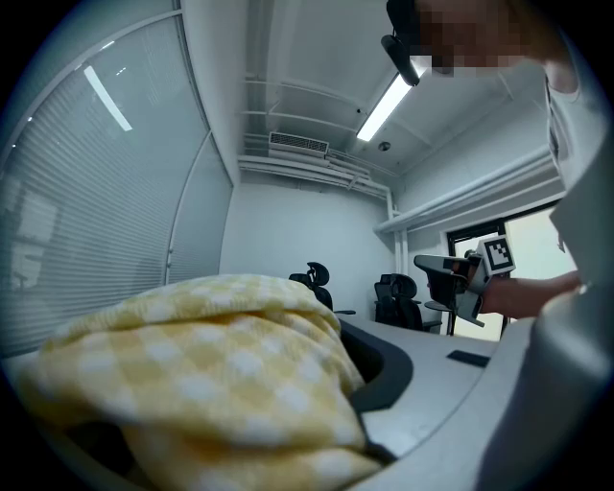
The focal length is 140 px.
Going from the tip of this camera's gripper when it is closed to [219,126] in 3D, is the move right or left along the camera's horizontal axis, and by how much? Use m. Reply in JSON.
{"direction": "left", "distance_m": 1.006}

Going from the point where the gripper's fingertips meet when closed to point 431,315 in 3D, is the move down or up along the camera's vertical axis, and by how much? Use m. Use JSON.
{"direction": "down", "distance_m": 1.151}

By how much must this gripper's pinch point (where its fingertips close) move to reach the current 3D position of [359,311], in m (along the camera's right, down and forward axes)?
(0.933, 1.193, 2.359)

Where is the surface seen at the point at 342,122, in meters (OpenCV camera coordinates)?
(0.556, -2.035, 1.957)

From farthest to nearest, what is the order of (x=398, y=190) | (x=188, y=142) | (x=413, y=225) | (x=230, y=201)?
(x=398, y=190), (x=413, y=225), (x=230, y=201), (x=188, y=142)

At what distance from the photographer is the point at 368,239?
2.83 m

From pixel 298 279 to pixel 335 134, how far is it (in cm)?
257.3

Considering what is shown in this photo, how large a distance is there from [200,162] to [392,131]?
2854mm

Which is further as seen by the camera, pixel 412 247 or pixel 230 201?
pixel 412 247

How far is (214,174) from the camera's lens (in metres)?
1.42

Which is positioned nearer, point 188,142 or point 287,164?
point 188,142

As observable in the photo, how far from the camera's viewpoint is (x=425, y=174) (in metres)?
2.06

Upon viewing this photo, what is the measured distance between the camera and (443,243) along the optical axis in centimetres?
180.5

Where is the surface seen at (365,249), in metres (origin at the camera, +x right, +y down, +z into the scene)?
(1.118, 0.110, 2.755)

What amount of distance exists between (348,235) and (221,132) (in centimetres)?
256.9

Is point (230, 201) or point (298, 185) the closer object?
point (230, 201)

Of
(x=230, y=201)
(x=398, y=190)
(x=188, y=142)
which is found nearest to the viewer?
(x=188, y=142)

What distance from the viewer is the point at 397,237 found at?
2.62 m

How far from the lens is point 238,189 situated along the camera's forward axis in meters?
2.34

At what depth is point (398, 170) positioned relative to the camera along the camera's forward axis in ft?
8.58

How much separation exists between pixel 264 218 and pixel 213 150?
4.314 ft

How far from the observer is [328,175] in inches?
97.44

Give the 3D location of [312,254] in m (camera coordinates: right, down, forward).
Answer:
(0.064, 0.179, 2.485)

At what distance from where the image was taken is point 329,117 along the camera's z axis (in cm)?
189.9

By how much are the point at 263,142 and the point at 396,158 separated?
2605 millimetres

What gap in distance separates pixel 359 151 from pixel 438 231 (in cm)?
206.5

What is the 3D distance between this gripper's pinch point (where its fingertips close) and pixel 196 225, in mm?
1588
